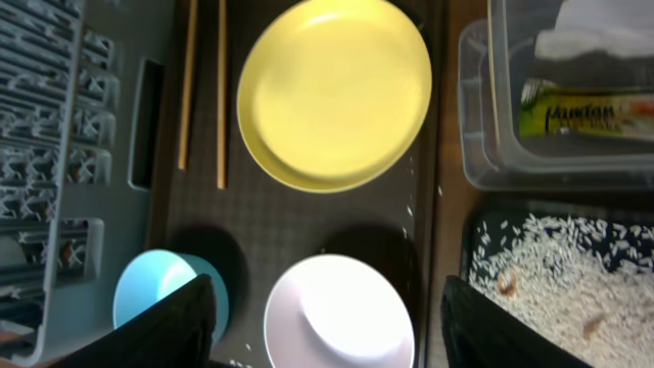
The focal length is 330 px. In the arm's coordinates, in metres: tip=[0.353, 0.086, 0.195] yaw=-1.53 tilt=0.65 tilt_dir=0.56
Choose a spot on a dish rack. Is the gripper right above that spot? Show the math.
Dish rack: pixel (83, 46)
Where the gripper would land: (408, 251)
Error right in the image ≈ -0.288 m
Error up in the image ≈ 0.190 m
Image right, in the arm's axes = (cos(yaw), sin(yaw)) = (cos(-1.53), sin(-1.53)) = (0.041, -0.999)
Image up, in the arm's axes = (-sin(yaw), cos(yaw)) = (0.999, 0.041)
Move = error right × image right + error up × image up = -0.288 × (0.041, -0.999) + 0.190 × (0.999, 0.041) = (0.178, 0.296) m
Goal = tip + move = (0.353, 0.086) + (0.178, 0.296) = (0.531, 0.382) m
Length of the move = √(0.178² + 0.296²) = 0.345 m
Lined up (within 0.02 m)? 0.345 ≥ 0.02, so no
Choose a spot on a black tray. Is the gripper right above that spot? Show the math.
Black tray: pixel (258, 225)
Where the gripper would land: (408, 251)
Error right in the image ≈ -0.147 m
Error up in the image ≈ 0.021 m
Image right, in the arm's axes = (cos(yaw), sin(yaw)) = (cos(-1.53), sin(-1.53)) = (0.041, -0.999)
Image up, in the arm's axes = (-sin(yaw), cos(yaw)) = (0.999, 0.041)
Move = error right × image right + error up × image up = -0.147 × (0.041, -0.999) + 0.021 × (0.999, 0.041) = (0.015, 0.148) m
Goal = tip + move = (0.353, 0.086) + (0.015, 0.148) = (0.368, 0.234) m
Length of the move = √(0.015² + 0.148²) = 0.149 m
Lined up (within 0.02 m)? 0.149 ≥ 0.02, so no
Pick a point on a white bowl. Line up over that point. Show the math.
White bowl: pixel (337, 322)
Where the gripper would land: (408, 251)
Error right in the image ≈ -0.063 m
Error up in the image ≈ -0.064 m
Image right, in the arm's axes = (cos(yaw), sin(yaw)) = (cos(-1.53), sin(-1.53)) = (0.041, -0.999)
Image up, in the arm's axes = (-sin(yaw), cos(yaw)) = (0.999, 0.041)
Move = error right × image right + error up × image up = -0.063 × (0.041, -0.999) + (-0.064) × (0.999, 0.041) = (-0.067, 0.060) m
Goal = tip + move = (0.353, 0.086) + (-0.067, 0.060) = (0.286, 0.146) m
Length of the move = √((-0.067)² + 0.060²) = 0.090 m
Lined up to begin with (within 0.02 m)? 0.090 ≥ 0.02, so no
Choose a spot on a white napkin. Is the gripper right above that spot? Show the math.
White napkin: pixel (607, 26)
Where the gripper would land: (408, 251)
Error right in the image ≈ 0.140 m
Error up in the image ≈ 0.157 m
Image right, in the arm's axes = (cos(yaw), sin(yaw)) = (cos(-1.53), sin(-1.53)) = (0.041, -0.999)
Image up, in the arm's axes = (-sin(yaw), cos(yaw)) = (0.999, 0.041)
Move = error right × image right + error up × image up = 0.140 × (0.041, -0.999) + 0.157 × (0.999, 0.041) = (0.163, -0.133) m
Goal = tip + move = (0.353, 0.086) + (0.163, -0.133) = (0.516, -0.047) m
Length of the move = √(0.163² + (-0.133)²) = 0.210 m
Lined up (within 0.02 m)? 0.210 ≥ 0.02, so no
